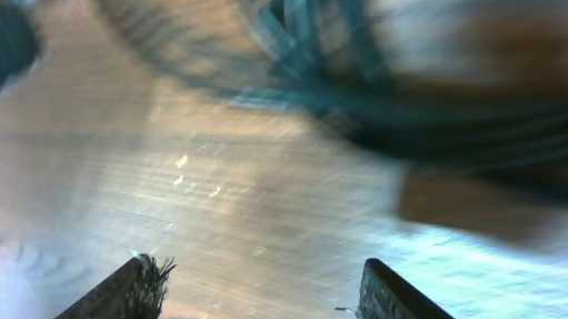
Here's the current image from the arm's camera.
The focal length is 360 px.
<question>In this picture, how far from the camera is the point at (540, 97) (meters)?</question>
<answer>~0.084 meters</answer>
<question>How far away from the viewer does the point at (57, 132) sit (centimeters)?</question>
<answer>~19.3 centimeters</answer>
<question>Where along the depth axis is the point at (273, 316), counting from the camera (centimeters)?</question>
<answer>~15.4 centimeters</answer>
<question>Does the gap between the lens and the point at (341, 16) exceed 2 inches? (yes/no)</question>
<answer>yes</answer>
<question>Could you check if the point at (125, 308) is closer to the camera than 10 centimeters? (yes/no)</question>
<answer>yes</answer>
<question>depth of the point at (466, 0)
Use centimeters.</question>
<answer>~8.4 centimeters</answer>
